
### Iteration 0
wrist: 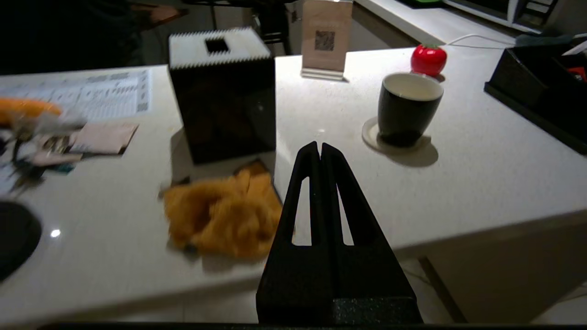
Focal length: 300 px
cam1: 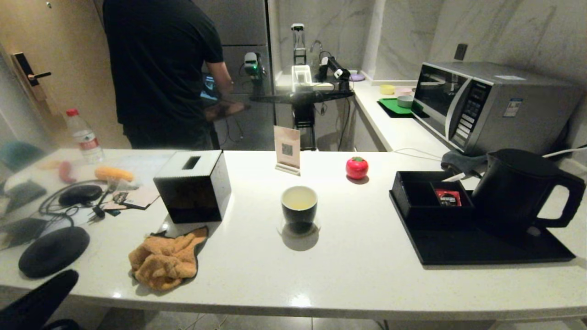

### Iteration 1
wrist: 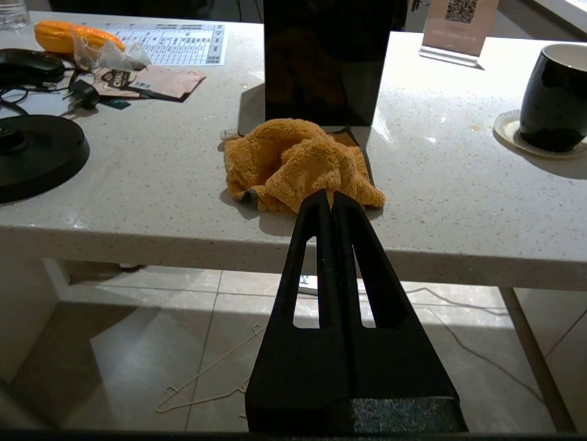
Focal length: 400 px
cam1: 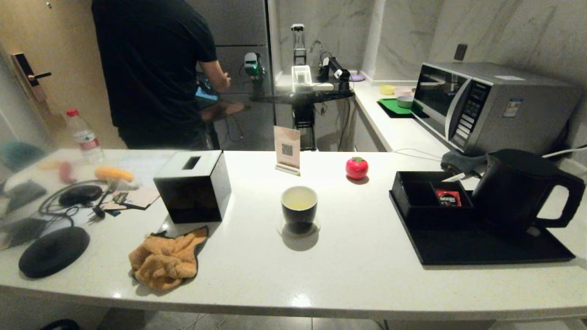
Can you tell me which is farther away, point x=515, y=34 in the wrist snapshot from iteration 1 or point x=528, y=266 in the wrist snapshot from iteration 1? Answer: point x=515, y=34 in the wrist snapshot from iteration 1
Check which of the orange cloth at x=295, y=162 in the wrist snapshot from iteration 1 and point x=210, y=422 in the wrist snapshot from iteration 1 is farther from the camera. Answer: point x=210, y=422 in the wrist snapshot from iteration 1
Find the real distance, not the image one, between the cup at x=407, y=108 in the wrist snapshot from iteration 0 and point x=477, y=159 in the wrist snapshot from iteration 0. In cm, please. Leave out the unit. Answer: 15.5
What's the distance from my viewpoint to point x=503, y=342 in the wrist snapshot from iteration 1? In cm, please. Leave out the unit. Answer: 126.2
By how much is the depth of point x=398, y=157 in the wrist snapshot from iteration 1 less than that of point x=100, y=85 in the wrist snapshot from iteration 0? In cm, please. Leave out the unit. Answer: 20.3
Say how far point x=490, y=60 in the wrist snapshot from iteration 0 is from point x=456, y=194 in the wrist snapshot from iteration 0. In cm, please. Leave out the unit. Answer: 54.7
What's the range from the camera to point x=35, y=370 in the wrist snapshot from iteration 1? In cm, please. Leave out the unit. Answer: 115.8
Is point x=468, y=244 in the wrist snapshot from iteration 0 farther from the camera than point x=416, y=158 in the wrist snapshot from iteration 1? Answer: no
